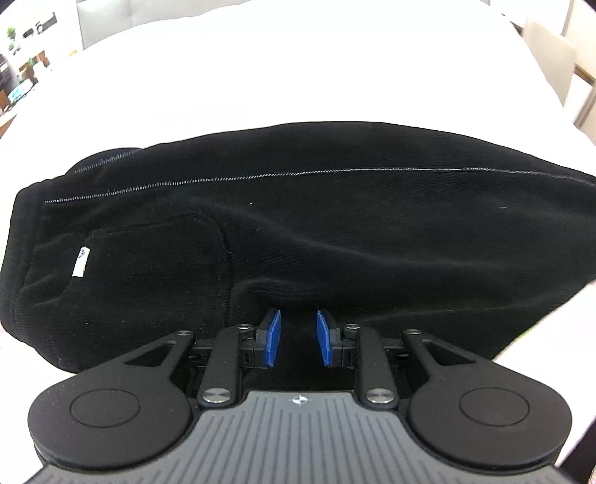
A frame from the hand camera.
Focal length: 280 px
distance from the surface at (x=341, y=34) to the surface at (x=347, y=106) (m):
0.38
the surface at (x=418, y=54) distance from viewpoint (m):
0.51
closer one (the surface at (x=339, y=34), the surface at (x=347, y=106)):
surface at (x=347, y=106)
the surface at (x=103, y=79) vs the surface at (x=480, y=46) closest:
surface at (x=103, y=79)
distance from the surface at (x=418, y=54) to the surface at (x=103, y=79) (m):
0.81
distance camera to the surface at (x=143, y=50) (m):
0.54
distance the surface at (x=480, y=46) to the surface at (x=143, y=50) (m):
1.04
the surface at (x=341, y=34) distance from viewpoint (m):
0.55
